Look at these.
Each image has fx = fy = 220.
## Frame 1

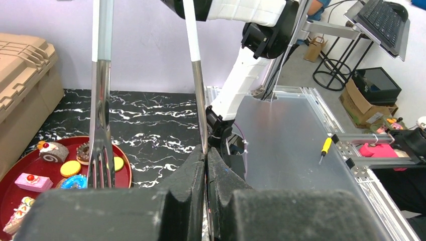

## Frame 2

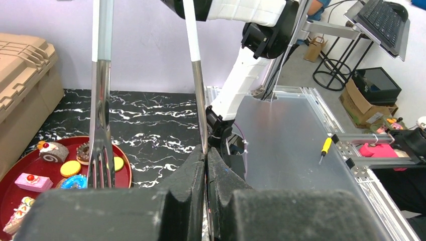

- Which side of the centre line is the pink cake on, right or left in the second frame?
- left
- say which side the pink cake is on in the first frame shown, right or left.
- left
